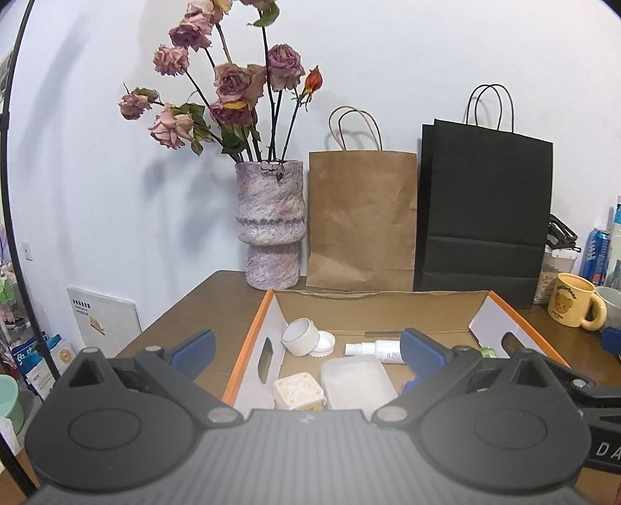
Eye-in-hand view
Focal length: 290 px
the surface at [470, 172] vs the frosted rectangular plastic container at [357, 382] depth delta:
16.1 cm
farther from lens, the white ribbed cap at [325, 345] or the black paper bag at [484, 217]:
the black paper bag
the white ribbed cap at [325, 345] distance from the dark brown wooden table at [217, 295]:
26.6 cm
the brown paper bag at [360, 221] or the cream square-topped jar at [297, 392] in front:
the cream square-topped jar
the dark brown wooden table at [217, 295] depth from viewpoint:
53.5 cm
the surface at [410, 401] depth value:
6.5 cm
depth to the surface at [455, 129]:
41.0 cm
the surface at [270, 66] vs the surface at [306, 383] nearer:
the surface at [306, 383]
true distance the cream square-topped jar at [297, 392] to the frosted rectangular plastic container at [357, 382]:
5.9 cm
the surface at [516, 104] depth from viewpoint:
44.3 cm
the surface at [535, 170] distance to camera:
38.6 cm
